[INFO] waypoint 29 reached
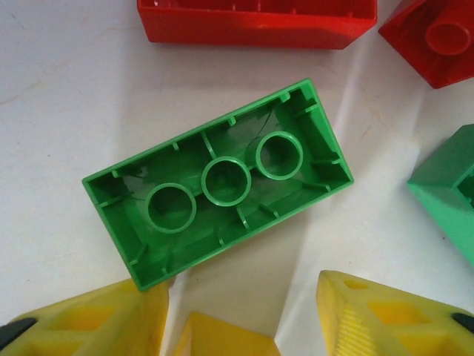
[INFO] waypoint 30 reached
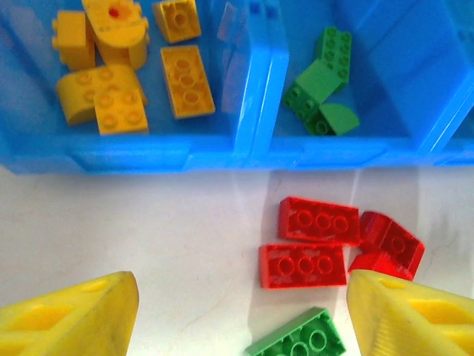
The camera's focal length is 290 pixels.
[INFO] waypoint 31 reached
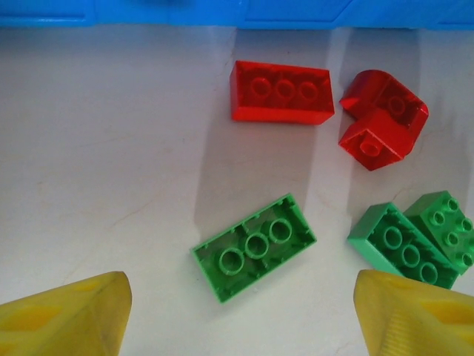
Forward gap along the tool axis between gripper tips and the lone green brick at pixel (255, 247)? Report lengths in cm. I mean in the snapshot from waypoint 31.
about 5.9 cm
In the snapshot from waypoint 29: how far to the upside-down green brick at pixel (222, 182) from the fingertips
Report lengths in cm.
about 3.4 cm
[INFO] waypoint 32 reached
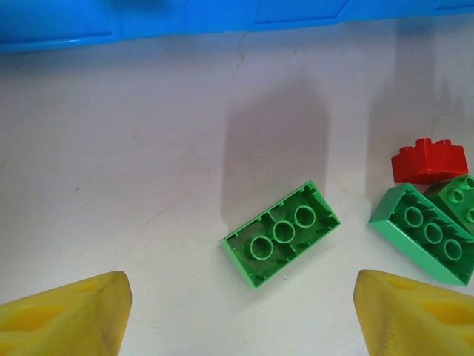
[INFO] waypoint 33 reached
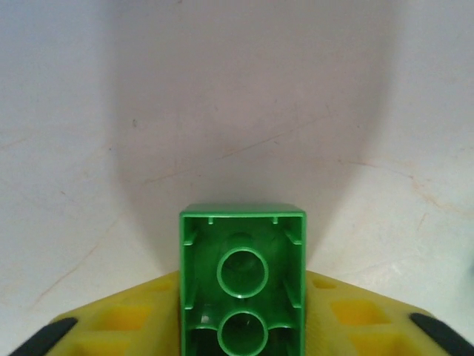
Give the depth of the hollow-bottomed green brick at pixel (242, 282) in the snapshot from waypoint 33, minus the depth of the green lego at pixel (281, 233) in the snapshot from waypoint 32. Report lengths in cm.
-9.2 cm
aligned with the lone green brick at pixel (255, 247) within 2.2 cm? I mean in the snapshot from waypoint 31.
no
